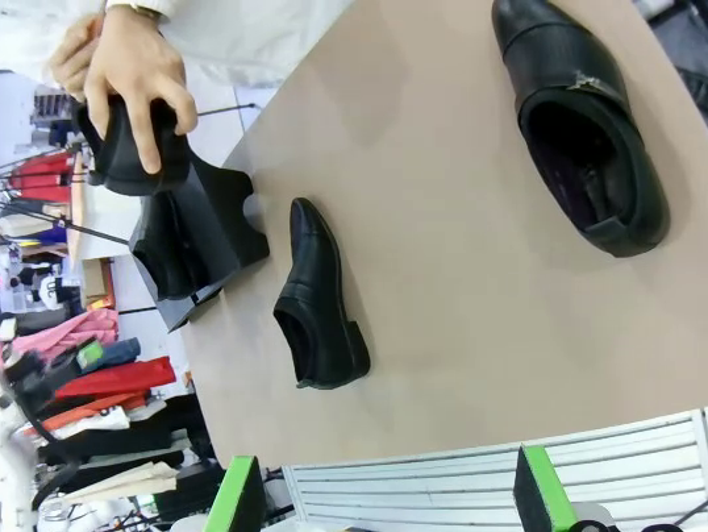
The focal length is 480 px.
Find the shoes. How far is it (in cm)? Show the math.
Position in the image: (316, 295)
Endpoints: (275, 305), (342, 285)
Span in the image = √((342 - 275)² + (305 - 285)²) = 70 px
Real span ≈ 9.6 cm
Depth = focal length · real span / span in the image = 480 · 9.6 / 70 = 65.8 cm
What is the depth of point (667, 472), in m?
0.486
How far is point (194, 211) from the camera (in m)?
0.785
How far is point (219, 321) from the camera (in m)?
0.996
